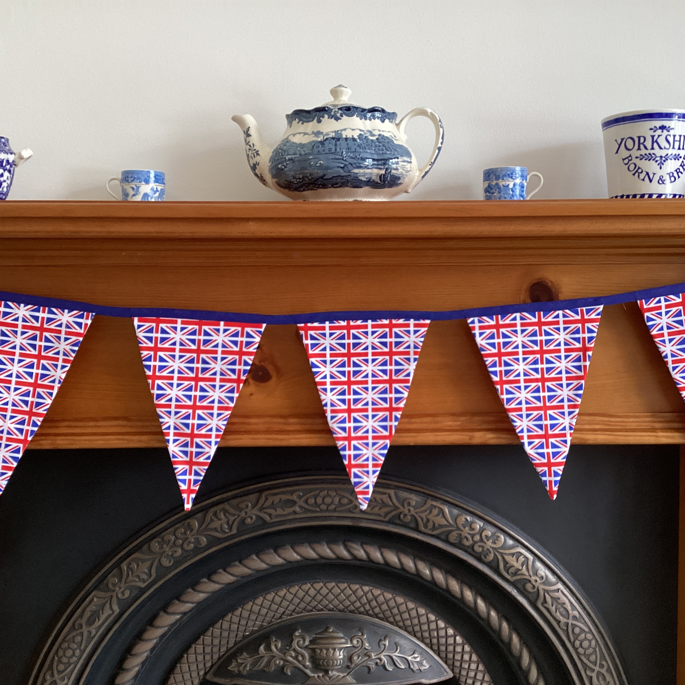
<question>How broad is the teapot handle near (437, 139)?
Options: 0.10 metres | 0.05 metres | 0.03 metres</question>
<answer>0.05 metres</answer>
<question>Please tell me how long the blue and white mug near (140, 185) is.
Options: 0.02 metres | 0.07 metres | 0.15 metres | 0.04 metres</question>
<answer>0.07 metres</answer>
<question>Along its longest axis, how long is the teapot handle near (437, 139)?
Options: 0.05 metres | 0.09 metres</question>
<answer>0.09 metres</answer>
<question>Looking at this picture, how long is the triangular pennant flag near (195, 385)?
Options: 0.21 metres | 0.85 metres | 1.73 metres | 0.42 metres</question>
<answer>0.21 metres</answer>
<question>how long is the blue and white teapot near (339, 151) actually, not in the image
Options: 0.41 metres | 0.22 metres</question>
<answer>0.22 metres</answer>
